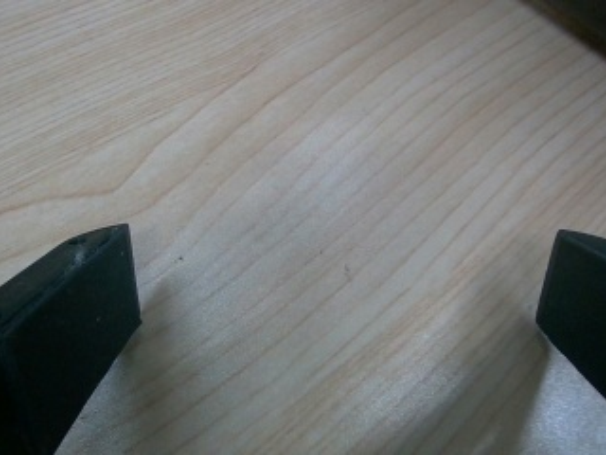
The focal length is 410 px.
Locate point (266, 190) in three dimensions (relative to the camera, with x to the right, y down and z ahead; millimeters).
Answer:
(-10, -10, 113)

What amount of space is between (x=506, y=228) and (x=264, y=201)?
6.5 centimetres

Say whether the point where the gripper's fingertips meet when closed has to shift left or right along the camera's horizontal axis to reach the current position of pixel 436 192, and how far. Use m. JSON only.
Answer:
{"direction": "right", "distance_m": 0.028}

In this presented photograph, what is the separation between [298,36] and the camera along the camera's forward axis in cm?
13.8

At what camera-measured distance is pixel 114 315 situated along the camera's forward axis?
7.6 cm

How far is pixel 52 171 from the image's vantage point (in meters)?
0.113

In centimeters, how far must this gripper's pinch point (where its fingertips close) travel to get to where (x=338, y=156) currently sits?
2.7

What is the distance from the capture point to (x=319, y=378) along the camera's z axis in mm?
92

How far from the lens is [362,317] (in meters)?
0.098

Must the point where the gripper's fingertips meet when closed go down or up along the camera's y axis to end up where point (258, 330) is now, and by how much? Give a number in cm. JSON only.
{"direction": "down", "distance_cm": 1.8}

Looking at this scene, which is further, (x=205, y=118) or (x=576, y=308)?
(x=205, y=118)

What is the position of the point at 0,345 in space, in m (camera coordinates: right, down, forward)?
(-0.039, 0.015, 0.052)

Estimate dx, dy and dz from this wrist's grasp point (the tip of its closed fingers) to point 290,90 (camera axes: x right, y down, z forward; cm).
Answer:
(-1.3, -4.9, 1.6)

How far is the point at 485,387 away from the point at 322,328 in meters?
0.039

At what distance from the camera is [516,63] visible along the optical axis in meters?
0.136

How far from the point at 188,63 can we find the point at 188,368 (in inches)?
3.73

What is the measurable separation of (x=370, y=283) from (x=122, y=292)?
57mm

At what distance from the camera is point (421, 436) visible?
3.45 inches

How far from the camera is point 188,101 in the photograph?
125 mm

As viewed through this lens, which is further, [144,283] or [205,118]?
[205,118]

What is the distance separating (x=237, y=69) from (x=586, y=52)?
0.385 feet

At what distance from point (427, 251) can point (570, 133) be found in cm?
6.2

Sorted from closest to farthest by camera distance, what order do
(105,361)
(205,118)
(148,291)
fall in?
(105,361)
(148,291)
(205,118)

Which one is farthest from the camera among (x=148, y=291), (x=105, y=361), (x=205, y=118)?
(x=205, y=118)

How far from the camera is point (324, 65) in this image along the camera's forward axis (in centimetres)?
13.3

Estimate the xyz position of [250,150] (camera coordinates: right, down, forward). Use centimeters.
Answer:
(-1.5, -2.2, 11.8)

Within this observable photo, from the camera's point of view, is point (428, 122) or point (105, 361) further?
point (428, 122)
